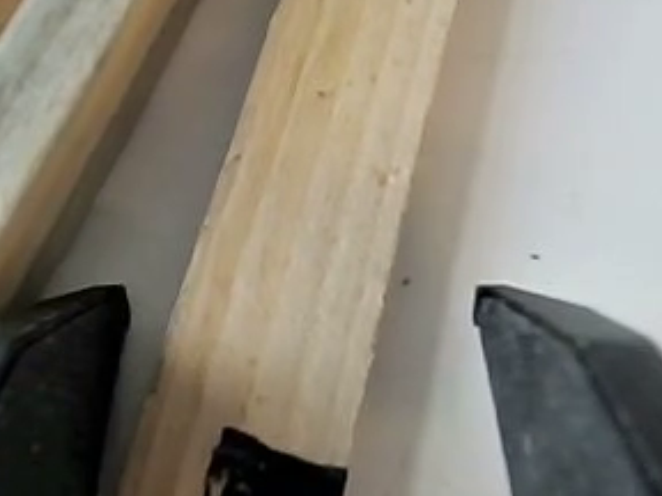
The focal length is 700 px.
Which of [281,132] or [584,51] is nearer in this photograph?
[281,132]

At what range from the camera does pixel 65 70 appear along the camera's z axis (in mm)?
88

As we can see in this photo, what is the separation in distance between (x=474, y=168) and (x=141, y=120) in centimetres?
5.4

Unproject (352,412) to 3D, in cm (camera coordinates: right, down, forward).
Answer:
(0.3, 2.1, 8.8)

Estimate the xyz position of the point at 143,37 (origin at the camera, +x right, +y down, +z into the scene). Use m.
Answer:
(-0.027, -0.030, 0.100)

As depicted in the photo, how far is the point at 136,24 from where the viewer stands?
0.095 metres

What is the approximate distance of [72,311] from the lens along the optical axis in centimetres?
8.2

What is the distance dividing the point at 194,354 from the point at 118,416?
1.5 centimetres

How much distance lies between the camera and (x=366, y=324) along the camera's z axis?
93 millimetres

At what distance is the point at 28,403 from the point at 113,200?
0.142 feet

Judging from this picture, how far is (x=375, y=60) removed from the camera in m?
0.107

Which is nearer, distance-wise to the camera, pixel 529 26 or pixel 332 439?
pixel 332 439

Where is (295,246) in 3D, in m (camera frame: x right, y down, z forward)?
(-0.005, 0.000, 0.095)

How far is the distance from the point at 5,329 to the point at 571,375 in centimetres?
6.0

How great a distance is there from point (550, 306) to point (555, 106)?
0.049 meters

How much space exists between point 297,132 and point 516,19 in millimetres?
51

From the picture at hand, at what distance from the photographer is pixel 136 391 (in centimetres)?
9.6

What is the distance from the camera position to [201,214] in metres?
0.107

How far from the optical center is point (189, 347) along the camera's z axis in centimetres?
8.8

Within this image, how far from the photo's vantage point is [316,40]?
10.6 centimetres
